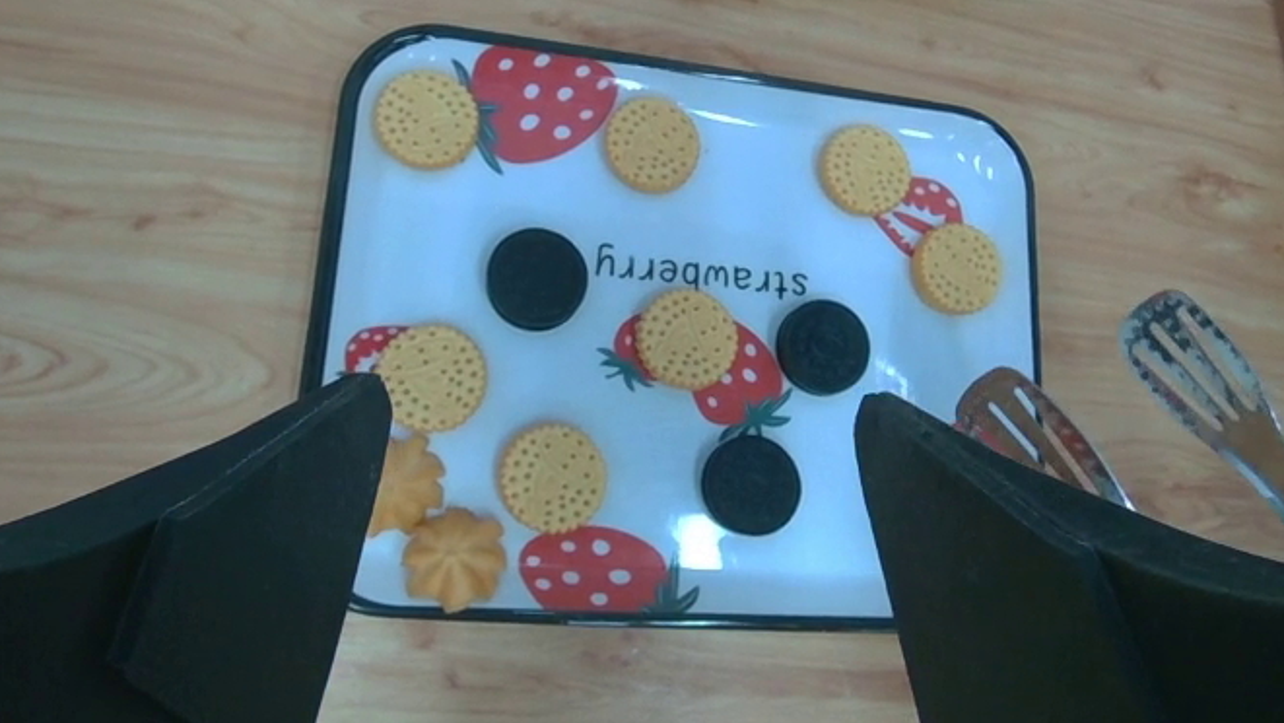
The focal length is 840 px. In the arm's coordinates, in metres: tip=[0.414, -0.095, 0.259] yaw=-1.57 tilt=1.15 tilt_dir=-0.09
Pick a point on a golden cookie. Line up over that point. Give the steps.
Golden cookie: pixel (550, 477)
Going straight down, the gripper lands at: (513, 475)
Error right in the image ≈ 0.016 m
Error up in the image ≈ 0.000 m
Image right, in the arm's axes = (cos(yaw), sin(yaw)) = (cos(-1.57), sin(-1.57)) = (0.001, -1.000)
Image up, in the arm's axes = (-sin(yaw), cos(yaw)) = (1.000, 0.001)
Move = error right × image right + error up × image up = 0.016 × (0.001, -1.000) + 0.000 × (1.000, 0.001) = (0.000, -0.016) m
Target = tip + move = (0.414, -0.095) + (0.000, -0.016) = (0.414, -0.111) m
Distance to move = √(0.000² + (-0.016)²) = 0.016 m
Already lined up (within 0.02 m)? 0.016 < 0.02, so yes
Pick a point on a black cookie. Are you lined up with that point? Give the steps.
Black cookie: pixel (750, 475)
Going straight down, the gripper lands at: (513, 475)
Error right in the image ≈ 0.109 m
Error up in the image ≈ 0.004 m
Image right, in the arm's axes = (cos(yaw), sin(yaw)) = (cos(-1.57), sin(-1.57)) = (0.001, -1.000)
Image up, in the arm's axes = (-sin(yaw), cos(yaw)) = (1.000, 0.001)
Move = error right × image right + error up × image up = 0.109 × (0.001, -1.000) + 0.004 × (1.000, 0.001) = (0.004, -0.109) m
Target = tip + move = (0.414, -0.095) + (0.004, -0.109) = (0.418, -0.204) m
Distance to move = √(0.004² + (-0.109)²) = 0.109 m
Lined up (within 0.02 m)? 0.109 ≥ 0.02, so no
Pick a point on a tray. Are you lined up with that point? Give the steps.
Tray: pixel (744, 234)
Going straight down, the gripper lands at: (513, 475)
Error right in the image ≈ 0.109 m
Error up in the image ≈ 0.122 m
Image right, in the arm's axes = (cos(yaw), sin(yaw)) = (cos(-1.57), sin(-1.57)) = (0.001, -1.000)
Image up, in the arm's axes = (-sin(yaw), cos(yaw)) = (1.000, 0.001)
Move = error right × image right + error up × image up = 0.109 × (0.001, -1.000) + 0.122 × (1.000, 0.001) = (0.122, -0.109) m
Target = tip + move = (0.414, -0.095) + (0.122, -0.109) = (0.536, -0.204) m
Distance to move = √(0.122² + (-0.109)²) = 0.164 m
Lined up (within 0.02 m)? 0.164 ≥ 0.02, so no
